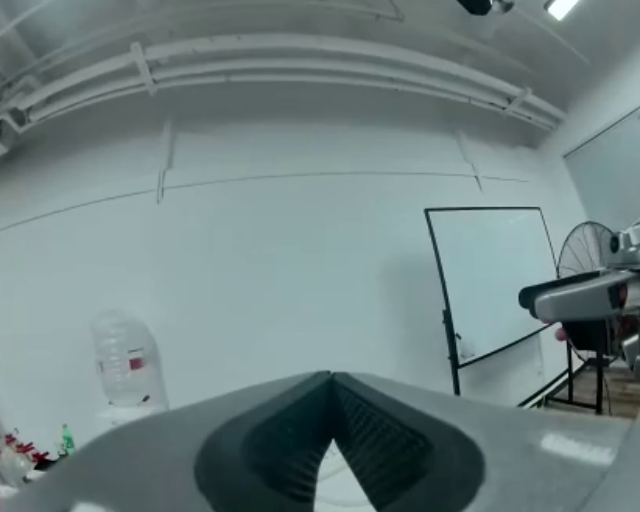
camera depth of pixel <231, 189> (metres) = 1.451
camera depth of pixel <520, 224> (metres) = 1.364
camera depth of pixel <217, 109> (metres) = 1.607
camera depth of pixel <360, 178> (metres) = 1.606
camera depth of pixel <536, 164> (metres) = 2.061
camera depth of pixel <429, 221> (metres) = 1.242
